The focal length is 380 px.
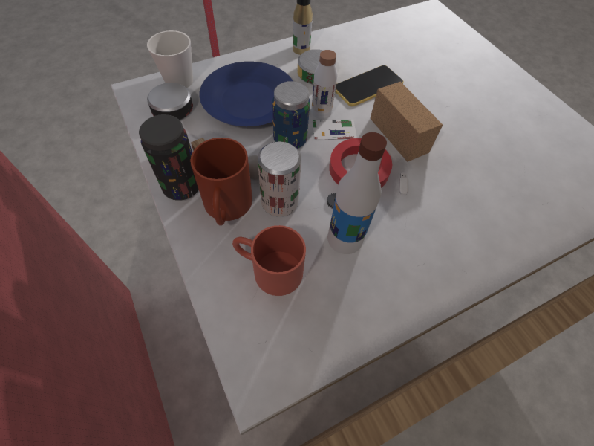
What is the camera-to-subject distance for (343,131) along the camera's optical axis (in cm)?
76.4

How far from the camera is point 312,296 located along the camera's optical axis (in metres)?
0.579

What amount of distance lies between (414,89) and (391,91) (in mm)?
154

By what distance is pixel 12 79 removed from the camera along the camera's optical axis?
216.9 cm

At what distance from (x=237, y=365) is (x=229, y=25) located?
254.3 cm

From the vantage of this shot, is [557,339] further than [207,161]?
Yes

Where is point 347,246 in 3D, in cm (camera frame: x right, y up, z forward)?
(7.9, -3.7, 59.5)

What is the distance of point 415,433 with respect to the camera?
1300 millimetres

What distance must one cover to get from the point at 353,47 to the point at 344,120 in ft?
0.845

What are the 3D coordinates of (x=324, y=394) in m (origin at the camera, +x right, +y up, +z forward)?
(0.098, -0.617, 1.355)

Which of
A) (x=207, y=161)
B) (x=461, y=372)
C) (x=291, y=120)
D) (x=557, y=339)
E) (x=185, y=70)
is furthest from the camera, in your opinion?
(x=557, y=339)

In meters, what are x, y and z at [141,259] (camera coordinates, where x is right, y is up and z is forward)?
(-0.666, -0.154, 1.608)

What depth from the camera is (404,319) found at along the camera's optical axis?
565 mm

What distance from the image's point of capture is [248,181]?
60.4 cm

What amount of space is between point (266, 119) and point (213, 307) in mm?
391

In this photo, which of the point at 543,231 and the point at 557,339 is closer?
the point at 543,231

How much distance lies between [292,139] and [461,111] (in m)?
0.386

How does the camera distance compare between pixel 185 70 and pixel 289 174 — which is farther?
pixel 185 70

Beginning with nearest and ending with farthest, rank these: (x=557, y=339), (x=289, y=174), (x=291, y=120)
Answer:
(x=289, y=174)
(x=291, y=120)
(x=557, y=339)

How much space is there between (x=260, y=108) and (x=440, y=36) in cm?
52.5

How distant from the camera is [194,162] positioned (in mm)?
579

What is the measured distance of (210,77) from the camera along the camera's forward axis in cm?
80.3

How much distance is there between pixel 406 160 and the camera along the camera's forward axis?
72.8 cm
